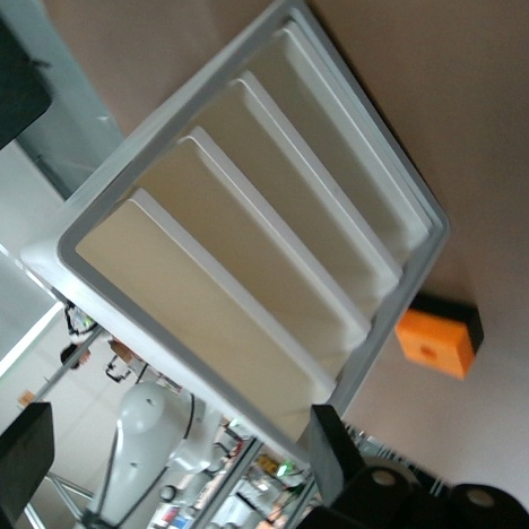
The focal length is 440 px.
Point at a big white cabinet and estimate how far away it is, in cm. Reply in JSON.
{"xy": [184, 156], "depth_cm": 32.9}
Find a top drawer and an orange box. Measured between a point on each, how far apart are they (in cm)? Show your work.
Top drawer: pixel (206, 319), depth ≈ 33.7 cm
Orange box: pixel (434, 346), depth ≈ 54.8 cm
Difference in the image plane ≈ 29.2 cm
Depth difference = 54.8 − 33.7 = 21.1 cm
Straight-line distance = √(difference in the image plane² + depth difference²) = √(29.2² + 21.1²) = 36.0 cm
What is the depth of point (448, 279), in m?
0.532
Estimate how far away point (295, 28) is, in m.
0.365
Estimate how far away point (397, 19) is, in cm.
33.3
